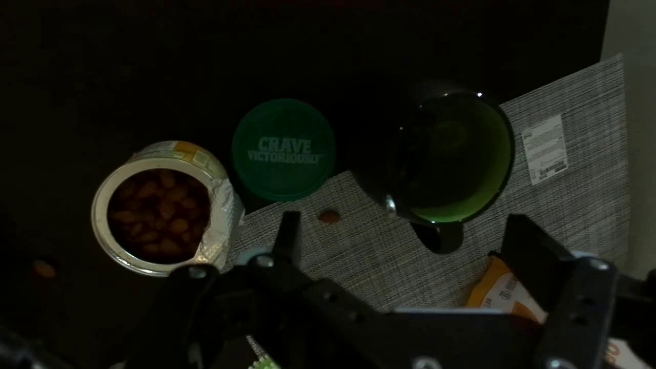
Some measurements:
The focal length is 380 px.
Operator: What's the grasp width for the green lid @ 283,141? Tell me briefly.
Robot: Around 8.4 cm across.
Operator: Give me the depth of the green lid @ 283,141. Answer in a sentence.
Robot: Its depth is about 30.7 cm.
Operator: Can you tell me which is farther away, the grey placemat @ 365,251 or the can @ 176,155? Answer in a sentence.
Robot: The grey placemat is deeper.
